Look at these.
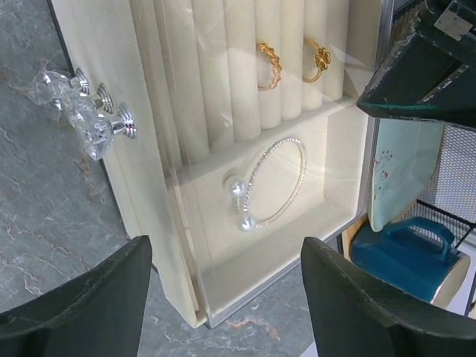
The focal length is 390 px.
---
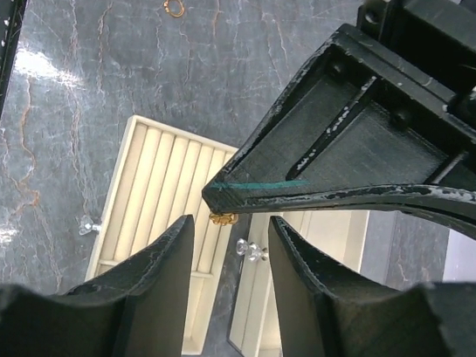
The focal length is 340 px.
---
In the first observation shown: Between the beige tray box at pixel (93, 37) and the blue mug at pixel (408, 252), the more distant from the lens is the blue mug.
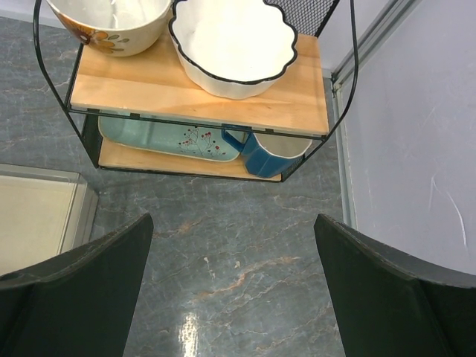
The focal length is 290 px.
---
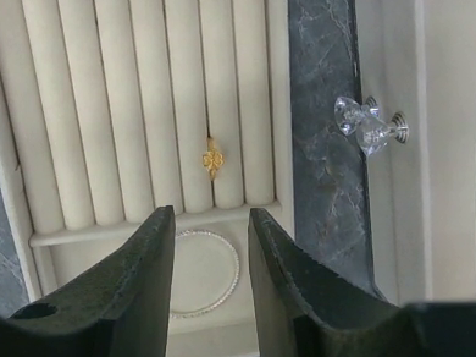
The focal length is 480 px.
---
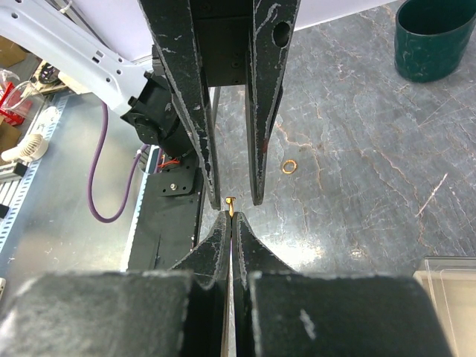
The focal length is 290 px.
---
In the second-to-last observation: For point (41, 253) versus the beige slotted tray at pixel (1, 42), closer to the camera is the beige slotted tray at pixel (1, 42).
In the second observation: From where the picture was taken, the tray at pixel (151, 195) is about three hundred fifty millimetres away.
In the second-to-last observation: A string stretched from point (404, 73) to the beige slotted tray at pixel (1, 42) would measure one hundred seventy-one millimetres.
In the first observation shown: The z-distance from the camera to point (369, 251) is four hundred fifty-four millimetres.
